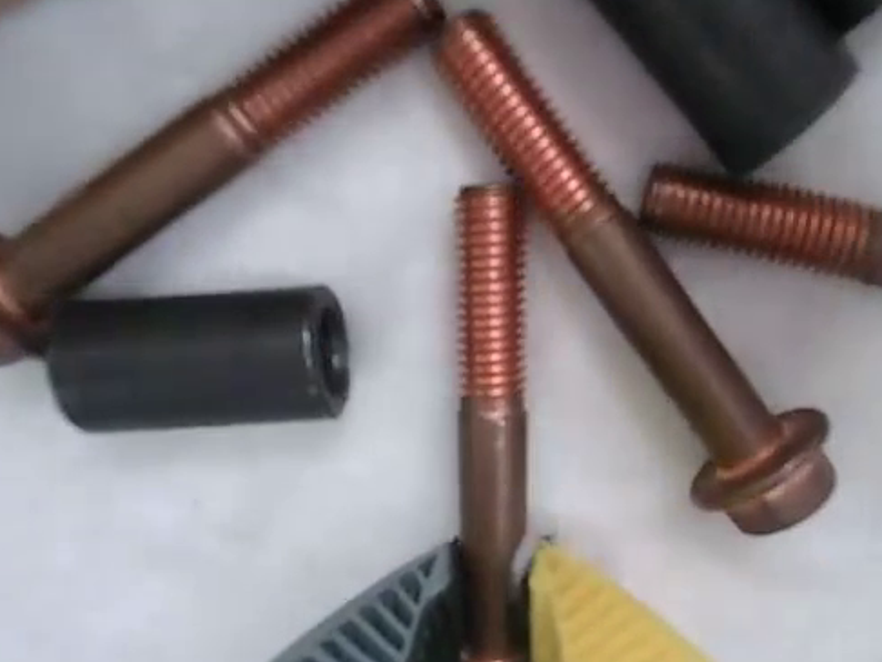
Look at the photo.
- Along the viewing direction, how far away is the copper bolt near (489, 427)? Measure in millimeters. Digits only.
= 112
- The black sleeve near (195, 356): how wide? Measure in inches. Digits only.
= 0.7
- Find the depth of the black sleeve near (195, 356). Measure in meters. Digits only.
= 0.102
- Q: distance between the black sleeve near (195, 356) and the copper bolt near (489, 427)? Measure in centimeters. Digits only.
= 3.8
